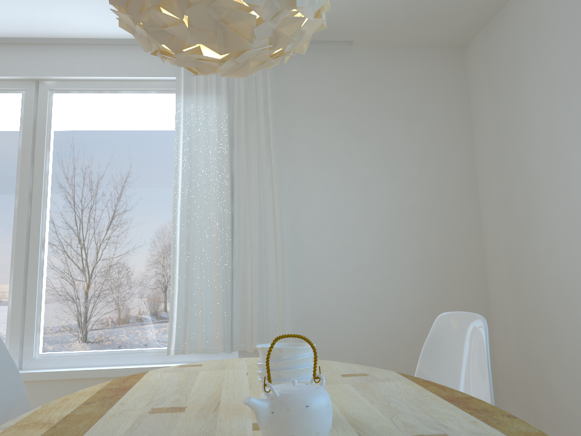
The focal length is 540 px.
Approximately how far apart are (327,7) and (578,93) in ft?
6.02

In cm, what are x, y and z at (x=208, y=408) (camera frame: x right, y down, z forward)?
(-21, 49, 144)

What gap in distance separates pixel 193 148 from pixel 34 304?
4.66 ft

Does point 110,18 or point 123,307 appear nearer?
point 110,18

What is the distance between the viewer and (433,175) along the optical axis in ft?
12.5

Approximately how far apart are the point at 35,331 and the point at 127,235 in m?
0.82

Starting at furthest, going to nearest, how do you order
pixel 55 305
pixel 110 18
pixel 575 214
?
1. pixel 55 305
2. pixel 110 18
3. pixel 575 214

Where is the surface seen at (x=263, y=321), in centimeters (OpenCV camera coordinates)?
(-17, 65, 349)

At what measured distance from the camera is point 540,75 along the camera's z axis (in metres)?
2.98

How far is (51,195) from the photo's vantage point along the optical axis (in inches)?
143

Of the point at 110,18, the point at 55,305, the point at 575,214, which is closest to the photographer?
the point at 575,214

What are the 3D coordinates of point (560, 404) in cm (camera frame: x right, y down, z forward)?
(143, 99, 297)

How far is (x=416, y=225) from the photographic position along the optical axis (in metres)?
3.75

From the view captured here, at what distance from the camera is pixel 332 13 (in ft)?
11.0

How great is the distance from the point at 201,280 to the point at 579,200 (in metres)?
2.20

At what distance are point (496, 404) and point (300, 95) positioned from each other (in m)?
2.45

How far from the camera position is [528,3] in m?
3.07

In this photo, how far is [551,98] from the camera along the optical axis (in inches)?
114

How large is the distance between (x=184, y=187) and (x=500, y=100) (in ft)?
6.99

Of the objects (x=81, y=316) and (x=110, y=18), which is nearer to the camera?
(x=110, y=18)

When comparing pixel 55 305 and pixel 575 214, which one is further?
pixel 55 305

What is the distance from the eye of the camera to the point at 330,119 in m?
3.78

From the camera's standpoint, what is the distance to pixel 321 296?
3.64m
